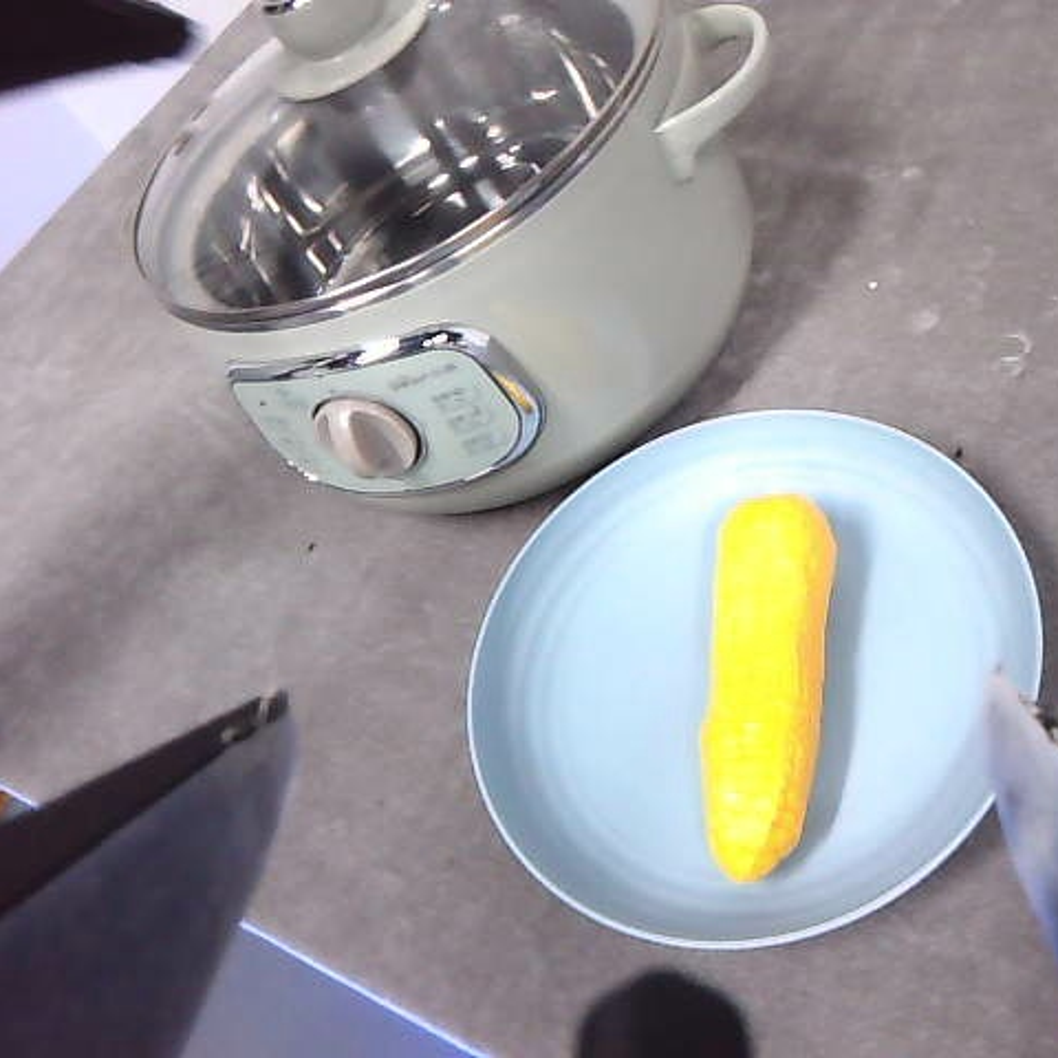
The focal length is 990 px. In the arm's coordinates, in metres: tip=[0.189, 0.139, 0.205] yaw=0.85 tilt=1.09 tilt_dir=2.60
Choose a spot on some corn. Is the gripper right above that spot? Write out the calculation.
Corn: at (759, 732)
Where the gripper would land: (863, 1045)
Gap right in the picture ≈ -0.016 m
Gap up in the picture ≈ 0.080 m
Picture right, in the arm's axes = (cos(yaw), sin(yaw)) = (cos(0.85), sin(0.85)) = (0.660, 0.751)
Picture up, in the arm's axes = (-sin(yaw), cos(yaw)) = (-0.751, 0.660)
Move = gap right · picture right + gap up · picture up = -0.016 · (0.660, 0.751) + 0.080 · (-0.751, 0.660) = (-0.071, 0.041) m
Target = tip + move = (0.189, 0.139) + (-0.071, 0.041) = (0.118, 0.180) m
Length of the move = √((-0.071)² + 0.041²) = 0.082 m
Lined up (within 0.02 m)? 0.082 ≥ 0.02, so no
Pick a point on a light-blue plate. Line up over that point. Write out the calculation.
Light-blue plate: at (589, 682)
Where the gripper would land: (863, 1045)
Gap right in the picture ≈ -0.085 m
Gap up in the picture ≈ 0.127 m
Picture right, in the arm's axes = (cos(yaw), sin(yaw)) = (cos(0.85), sin(0.85)) = (0.660, 0.751)
Picture up, in the arm's axes = (-sin(yaw), cos(yaw)) = (-0.751, 0.660)
Move = gap right · picture right + gap up · picture up = -0.085 · (0.660, 0.751) + 0.127 · (-0.751, 0.660) = (-0.151, 0.020) m
Target = tip + move = (0.189, 0.139) + (-0.151, 0.020) = (0.038, 0.159) m
Length of the move = √((-0.151)² + 0.020²) = 0.152 m
Lined up before moving (within 0.02 m)? 0.152 ≥ 0.02, so no
